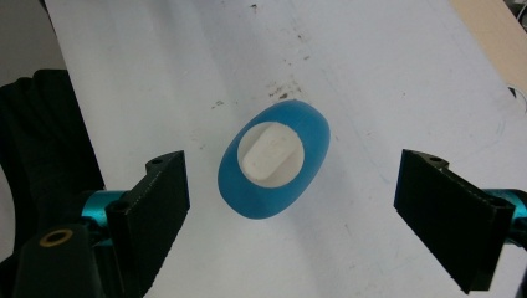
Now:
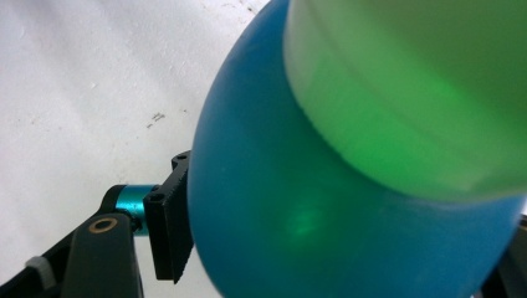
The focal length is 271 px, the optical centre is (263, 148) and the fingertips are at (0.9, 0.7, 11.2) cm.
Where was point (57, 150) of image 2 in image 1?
[160, 110]
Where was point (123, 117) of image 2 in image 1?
[199, 98]
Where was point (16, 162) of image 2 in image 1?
[138, 111]
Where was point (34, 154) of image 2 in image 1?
[147, 109]
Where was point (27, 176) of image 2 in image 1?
[142, 122]
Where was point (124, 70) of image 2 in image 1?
[206, 66]
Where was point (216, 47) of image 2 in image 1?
[267, 62]
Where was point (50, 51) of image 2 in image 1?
[165, 44]
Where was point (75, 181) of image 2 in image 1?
[166, 131]
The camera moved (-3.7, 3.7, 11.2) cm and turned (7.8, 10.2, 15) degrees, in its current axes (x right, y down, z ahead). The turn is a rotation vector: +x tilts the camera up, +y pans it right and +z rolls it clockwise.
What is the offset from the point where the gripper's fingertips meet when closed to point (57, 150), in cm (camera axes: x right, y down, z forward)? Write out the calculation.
In image 1: (160, 110)
Lens distortion: small
Without the rotation = (160, 110) rotated by (-7.8, -10.2, -15) degrees = (99, 182)
Disparity in x = 99 - 57 = 42 px
Pixels from centre = 99 - 263 = -164 px
Depth = (focal length · move right - pixels from centre · move ahead) / disparity = (271 · (-3.7) - (-164) · 11.2) / 42 = (-1002.7 - (-1836.8)) / 42 = 834.1 / 42 = 19.9 cm
Right of the camera = (x - centre x) · depth / focal length = (57 - 263) · 19.9 / 271 = -15.1 cm
Down from the camera = (y - centre y) · depth / focal length = (150 - 148) · 19.9 / 271 = 0.1 cm
Offset = (right, down, depth) - fingertips = (-15.1, 0.1, 19.9) - (0.9, 0.7, 11.2) = (-16.0, -0.6, 8.7) cm
Between the fingers? no
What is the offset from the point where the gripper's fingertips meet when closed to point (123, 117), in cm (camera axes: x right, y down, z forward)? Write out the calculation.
In image 1: (199, 98)
Lens distortion: small
Without the rotation = (199, 98) rotated by (-7.8, -10.2, -15) degrees = (140, 159)
Disparity in y = 159 - 117 = 42 px
Pixels from centre = 159 - 148 = 11 px
Depth = (focal length · move down - pixels from centre · move ahead) / disparity = (271 · 3.7 - 11 · 11.2) / 42 = (1002.7 - 123.2) / 42 = 879.5 / 42 = 20.9 cm
Right of the camera = (x - centre x) · depth / focal length = (123 - 263) · 20.9 / 271 = -10.8 cm
Down from the camera = (y - centre y) · depth / focal length = (117 - 148) · 20.9 / 271 = -2.4 cm
Offset = (right, down, depth) - fingertips = (-10.8, -2.4, 20.9) - (0.9, 0.7, 11.2) = (-11.7, -3.1, 9.7) cm
Between the fingers? no
